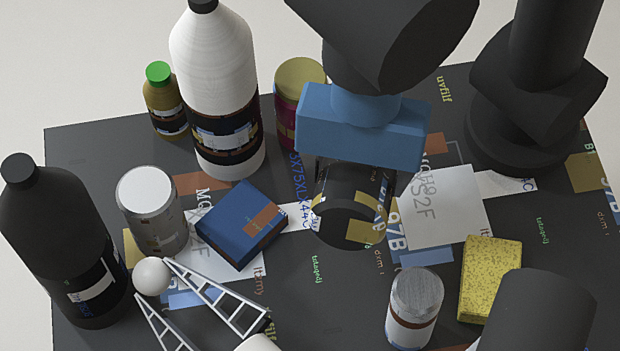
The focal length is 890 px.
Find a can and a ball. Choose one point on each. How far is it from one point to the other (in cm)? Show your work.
Can: at (153, 211), depth: about 96.8 cm
Ball: at (151, 276), depth: about 88.7 cm
Offset across the image: about 6.3 cm
Depth offset = 96.8 - 88.7 = 8.1 cm
Total distance = sqrt(offset across the image^2 + depth offset^2) = sqrt(6.3^2 + 8.1^2) = 10.3 cm
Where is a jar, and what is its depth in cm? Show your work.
Pixel: (352, 204)
Edges: (342, 249), (358, 163)
Size in pixels = sqrt((358 - 342)^2 + (249 - 163)^2) = 87 px
Real size: about 8.7 cm
Depth = focal length * real size / size in pixels = 890 * 8.7 / 87 = 89.0 cm
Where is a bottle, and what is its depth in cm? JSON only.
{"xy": [164, 102], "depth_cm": 107.5}
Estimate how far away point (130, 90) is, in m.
2.162
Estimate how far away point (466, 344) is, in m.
1.018
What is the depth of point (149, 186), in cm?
98.2
